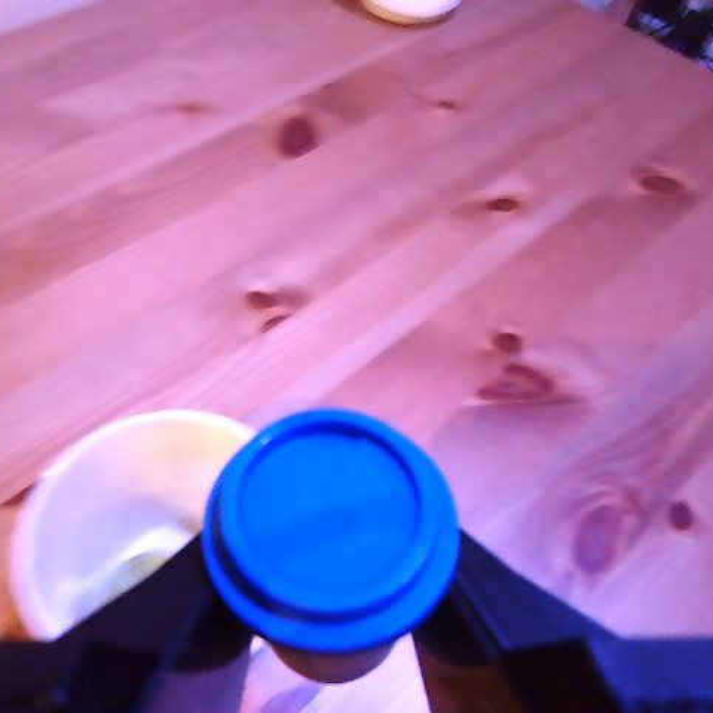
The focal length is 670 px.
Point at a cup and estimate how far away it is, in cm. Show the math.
Position in the image: (330, 541)
Opposite edges: (243, 447), (420, 623)
Size in the image = sqrt((420 - 243)**2 + (623 - 447)**2) = 250 px
Actual size ~ 3.5 cm
Distance from the camera = focal length * actual size / size in the image = 670 * 3.5 / 250 = 9.4 cm
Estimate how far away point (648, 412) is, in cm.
32.6
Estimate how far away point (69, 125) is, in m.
0.42
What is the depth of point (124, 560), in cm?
25.8
